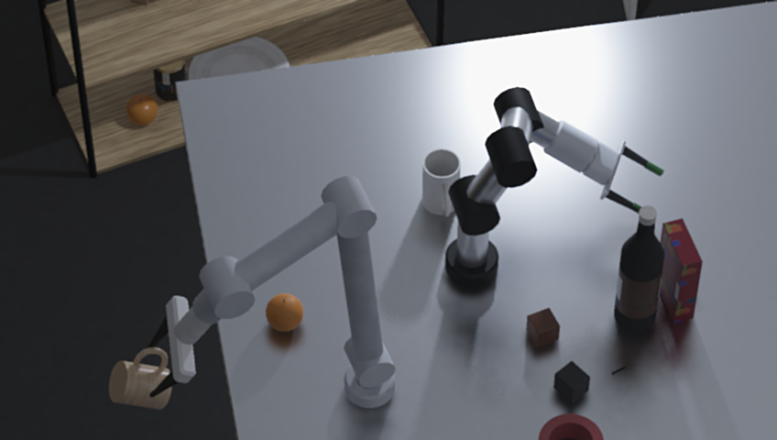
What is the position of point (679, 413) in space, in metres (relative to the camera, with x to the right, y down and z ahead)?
(0.508, 0.338, 4.776)

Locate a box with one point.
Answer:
(680,270)

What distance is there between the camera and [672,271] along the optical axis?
4826 mm

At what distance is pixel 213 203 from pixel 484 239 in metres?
0.530

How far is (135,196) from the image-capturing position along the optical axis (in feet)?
20.209

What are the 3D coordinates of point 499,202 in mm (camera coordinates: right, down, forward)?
(206, -33, 5056)

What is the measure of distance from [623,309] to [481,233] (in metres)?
0.286

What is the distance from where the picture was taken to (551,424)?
4.704 metres

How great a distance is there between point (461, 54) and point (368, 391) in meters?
0.821

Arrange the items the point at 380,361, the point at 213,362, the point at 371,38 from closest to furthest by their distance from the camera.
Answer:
the point at 380,361 < the point at 213,362 < the point at 371,38

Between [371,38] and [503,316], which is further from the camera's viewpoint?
[371,38]

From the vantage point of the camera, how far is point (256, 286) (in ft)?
14.165

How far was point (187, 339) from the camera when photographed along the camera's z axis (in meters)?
4.396

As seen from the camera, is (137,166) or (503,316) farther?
(137,166)

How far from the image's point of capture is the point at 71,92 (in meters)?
6.328

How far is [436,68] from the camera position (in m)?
5.251

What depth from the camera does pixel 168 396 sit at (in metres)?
4.523

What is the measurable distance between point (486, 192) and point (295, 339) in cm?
43.8
